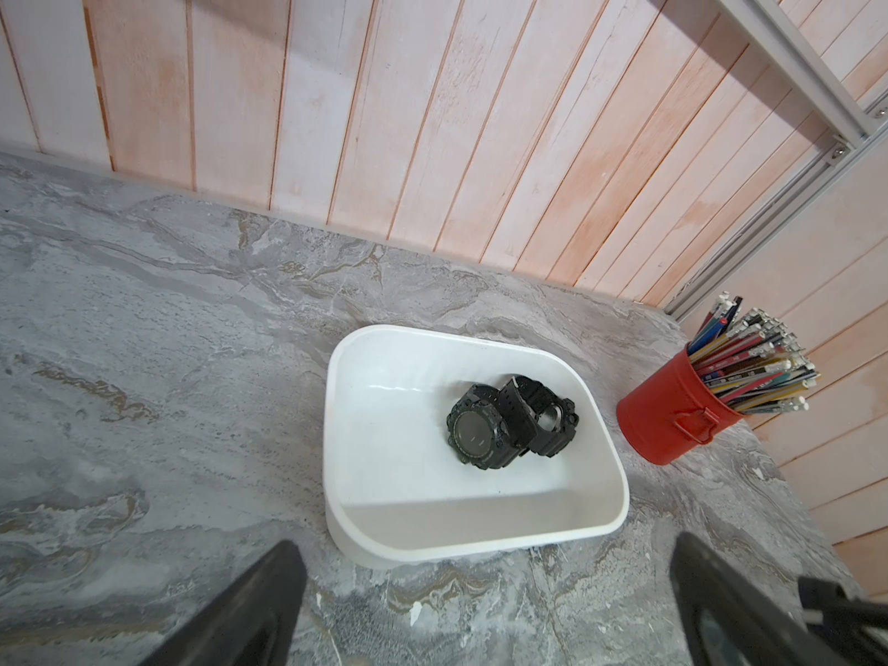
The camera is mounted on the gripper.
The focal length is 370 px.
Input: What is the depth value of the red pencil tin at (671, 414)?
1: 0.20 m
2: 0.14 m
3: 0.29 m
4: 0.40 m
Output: 4
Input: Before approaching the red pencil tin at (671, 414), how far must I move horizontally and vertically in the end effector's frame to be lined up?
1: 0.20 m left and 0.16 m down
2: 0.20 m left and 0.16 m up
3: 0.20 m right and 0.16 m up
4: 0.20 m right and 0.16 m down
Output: 4
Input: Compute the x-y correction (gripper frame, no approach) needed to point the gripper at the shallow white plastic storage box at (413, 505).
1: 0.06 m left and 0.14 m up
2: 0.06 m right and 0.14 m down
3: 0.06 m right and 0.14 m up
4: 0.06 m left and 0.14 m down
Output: 4
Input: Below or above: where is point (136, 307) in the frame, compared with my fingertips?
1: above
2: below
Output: 1
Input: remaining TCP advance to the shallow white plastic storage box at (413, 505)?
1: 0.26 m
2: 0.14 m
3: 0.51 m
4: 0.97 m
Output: 2
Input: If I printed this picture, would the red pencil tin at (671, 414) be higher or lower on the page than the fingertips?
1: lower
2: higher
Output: 2
